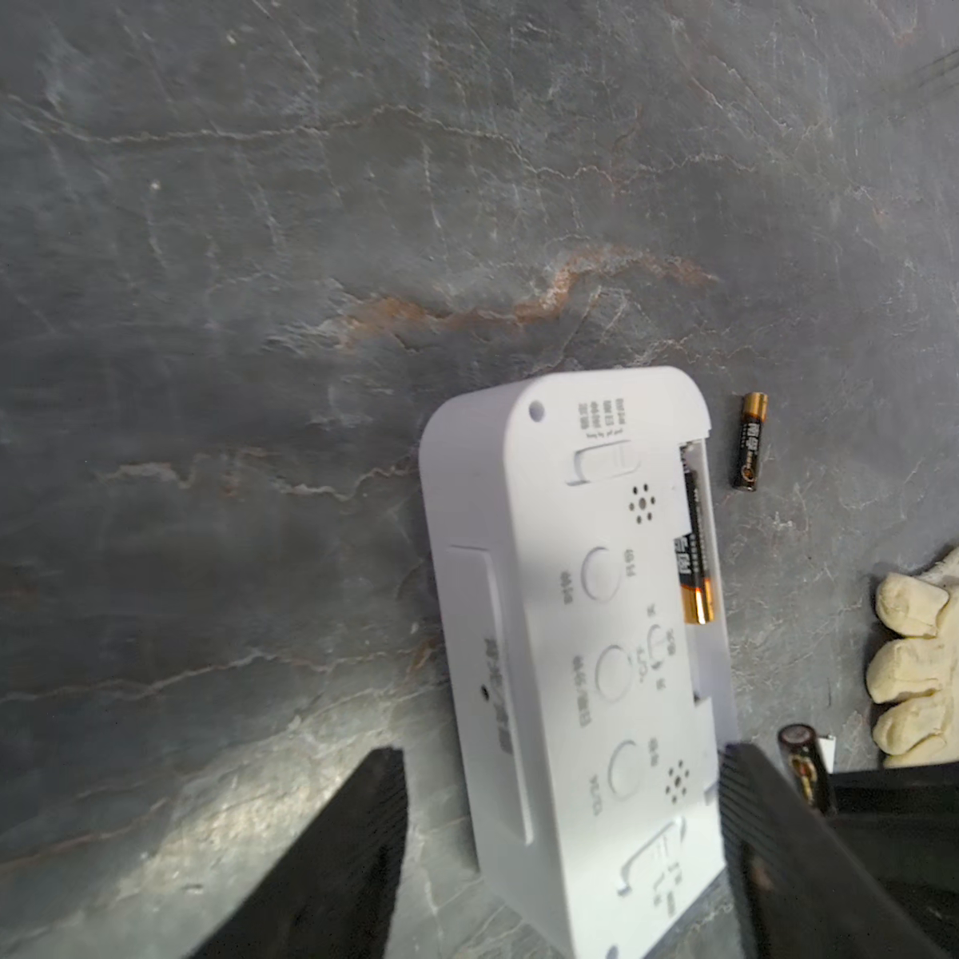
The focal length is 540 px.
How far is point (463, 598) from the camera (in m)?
0.131
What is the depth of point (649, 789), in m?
0.135
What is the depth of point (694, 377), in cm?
23.0
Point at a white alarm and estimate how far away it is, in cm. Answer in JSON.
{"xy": [563, 467], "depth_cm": 12.1}
